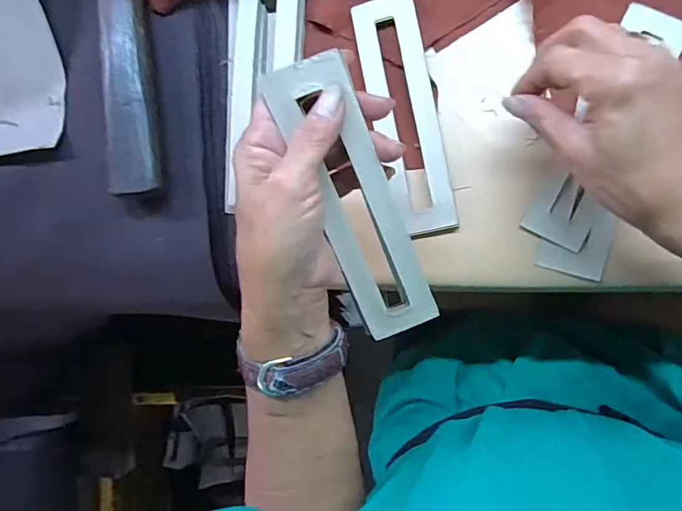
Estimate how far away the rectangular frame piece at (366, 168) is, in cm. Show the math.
Endpoints: (297, 61), (399, 333)
Actual size: about 15.6 cm
Size in the image = sqrt((399 - 297)^2 + (333 - 61)^2) = 290 px
Focal length: about 470 px
Distance from the camera = focal length * actual size / size in the image = 470 * 15.6 / 290 = 25.3 cm
